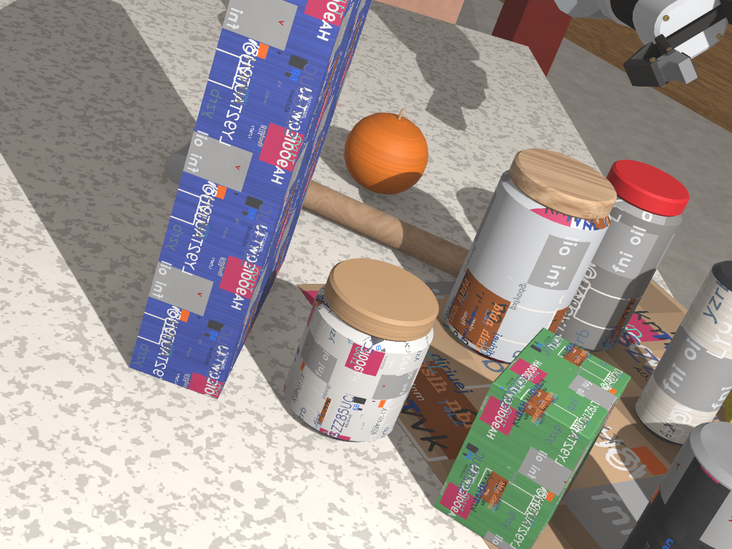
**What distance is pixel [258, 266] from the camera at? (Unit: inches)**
The estimated depth of pixel [258, 266] from the camera is 25.5 inches.

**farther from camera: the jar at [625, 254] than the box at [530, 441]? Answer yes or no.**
Yes

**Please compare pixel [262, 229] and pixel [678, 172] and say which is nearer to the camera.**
In the comparison between pixel [262, 229] and pixel [678, 172], the closer to the camera is pixel [262, 229].

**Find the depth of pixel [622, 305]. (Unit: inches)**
The estimated depth of pixel [622, 305] from the camera is 34.3 inches.

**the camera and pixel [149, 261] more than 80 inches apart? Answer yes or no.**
No

